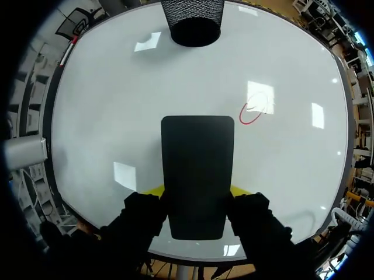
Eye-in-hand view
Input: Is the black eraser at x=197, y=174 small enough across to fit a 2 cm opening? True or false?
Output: false
